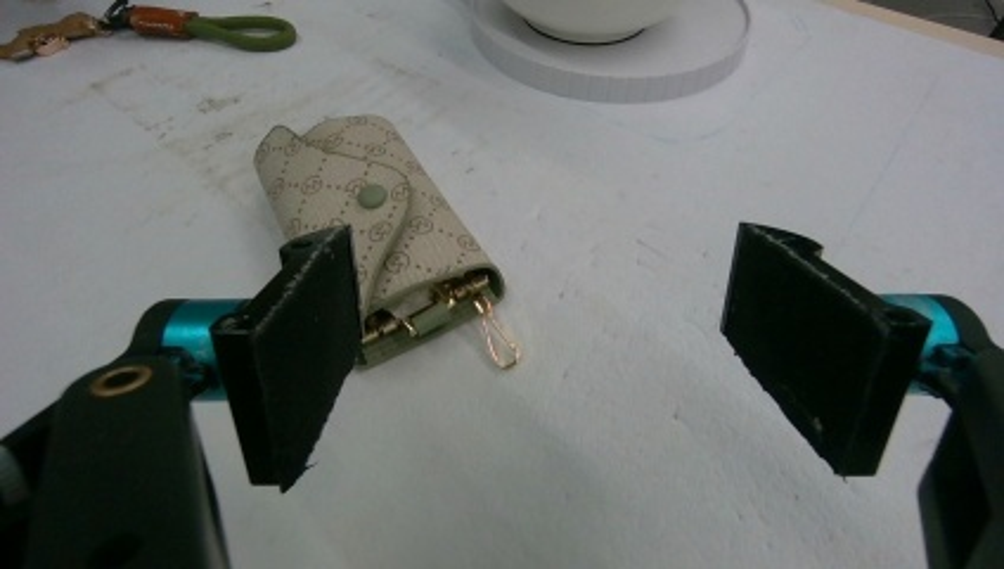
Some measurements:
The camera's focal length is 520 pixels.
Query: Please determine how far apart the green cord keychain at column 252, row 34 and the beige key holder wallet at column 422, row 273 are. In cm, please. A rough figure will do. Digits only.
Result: 24
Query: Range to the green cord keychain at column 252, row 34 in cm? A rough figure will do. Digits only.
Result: 31
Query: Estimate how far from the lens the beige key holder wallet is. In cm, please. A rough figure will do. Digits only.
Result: 17
